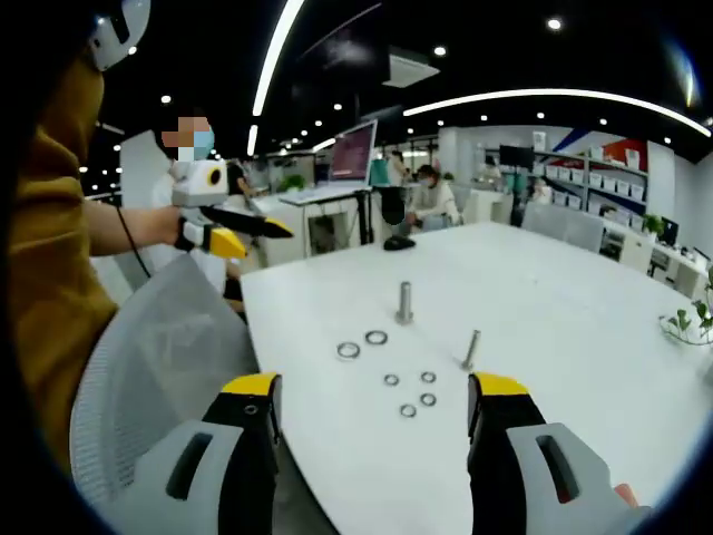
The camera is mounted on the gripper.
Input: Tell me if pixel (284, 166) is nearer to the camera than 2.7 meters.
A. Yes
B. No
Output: B
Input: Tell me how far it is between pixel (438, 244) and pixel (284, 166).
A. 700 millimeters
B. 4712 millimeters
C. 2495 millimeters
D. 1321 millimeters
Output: B
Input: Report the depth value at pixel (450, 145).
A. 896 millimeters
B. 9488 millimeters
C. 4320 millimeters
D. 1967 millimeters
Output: C
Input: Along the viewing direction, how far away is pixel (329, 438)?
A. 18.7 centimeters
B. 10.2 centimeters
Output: A
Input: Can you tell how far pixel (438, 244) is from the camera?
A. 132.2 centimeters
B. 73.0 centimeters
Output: B
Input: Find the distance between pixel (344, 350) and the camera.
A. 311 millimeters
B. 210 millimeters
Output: A
